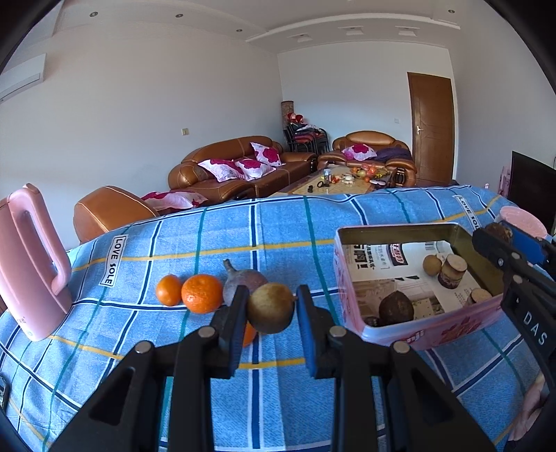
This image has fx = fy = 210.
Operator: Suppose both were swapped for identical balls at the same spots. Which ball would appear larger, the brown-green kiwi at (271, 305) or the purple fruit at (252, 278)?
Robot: the brown-green kiwi
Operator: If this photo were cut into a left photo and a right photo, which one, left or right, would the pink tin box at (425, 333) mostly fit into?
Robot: right
